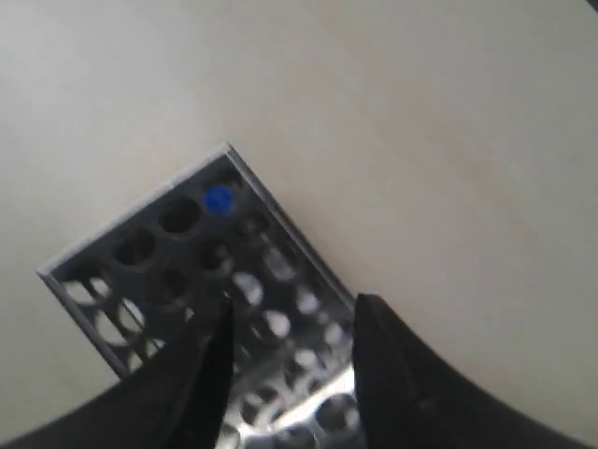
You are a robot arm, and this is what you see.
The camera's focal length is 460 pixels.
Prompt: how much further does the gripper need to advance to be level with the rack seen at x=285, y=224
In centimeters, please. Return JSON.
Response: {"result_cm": 12}

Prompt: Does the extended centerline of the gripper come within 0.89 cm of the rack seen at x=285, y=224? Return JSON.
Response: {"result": false}

